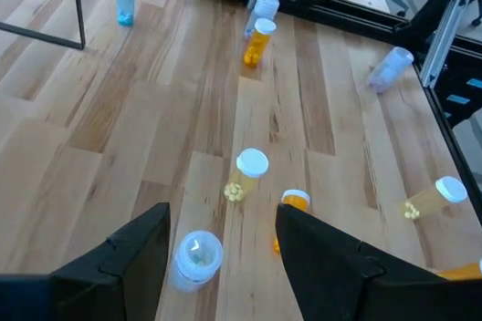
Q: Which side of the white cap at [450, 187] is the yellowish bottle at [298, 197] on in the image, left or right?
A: left
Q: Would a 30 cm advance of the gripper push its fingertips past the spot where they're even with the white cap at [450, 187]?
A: Yes
